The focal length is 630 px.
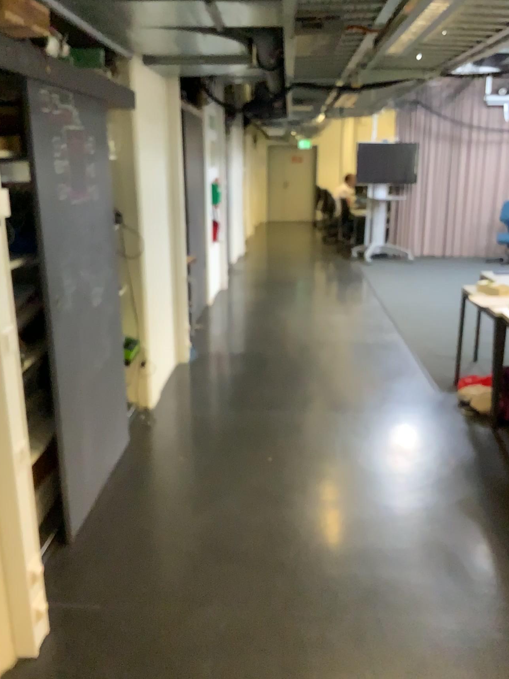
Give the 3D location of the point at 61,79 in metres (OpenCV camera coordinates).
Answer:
(-0.76, -1.02, 2.49)

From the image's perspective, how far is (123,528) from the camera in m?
2.87

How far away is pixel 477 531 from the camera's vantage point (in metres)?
2.84

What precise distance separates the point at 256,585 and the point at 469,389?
85.0 inches

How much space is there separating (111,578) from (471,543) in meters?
1.53

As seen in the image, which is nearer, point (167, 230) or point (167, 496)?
point (167, 496)

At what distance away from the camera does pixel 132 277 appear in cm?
405

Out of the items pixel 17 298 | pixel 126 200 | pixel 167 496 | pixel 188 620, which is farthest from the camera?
pixel 126 200

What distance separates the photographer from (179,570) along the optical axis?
2582mm

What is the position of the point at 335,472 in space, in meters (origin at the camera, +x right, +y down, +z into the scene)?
(0.44, 0.71, 3.39)

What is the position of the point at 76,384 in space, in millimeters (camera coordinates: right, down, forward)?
(-803, 200, 2853)

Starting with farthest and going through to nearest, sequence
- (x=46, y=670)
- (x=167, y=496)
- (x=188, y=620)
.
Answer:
1. (x=167, y=496)
2. (x=188, y=620)
3. (x=46, y=670)

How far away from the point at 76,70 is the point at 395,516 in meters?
2.43

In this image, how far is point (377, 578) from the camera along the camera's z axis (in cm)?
253

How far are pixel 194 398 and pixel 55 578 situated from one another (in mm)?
2049

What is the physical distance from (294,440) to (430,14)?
2.37m

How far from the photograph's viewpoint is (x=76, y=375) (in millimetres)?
2861

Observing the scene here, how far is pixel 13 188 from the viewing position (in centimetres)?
241

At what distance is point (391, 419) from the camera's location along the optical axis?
4.08 metres

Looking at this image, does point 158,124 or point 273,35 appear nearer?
point 273,35

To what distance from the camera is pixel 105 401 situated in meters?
3.26

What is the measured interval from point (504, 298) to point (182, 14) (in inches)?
97.2

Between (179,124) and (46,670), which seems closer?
(46,670)
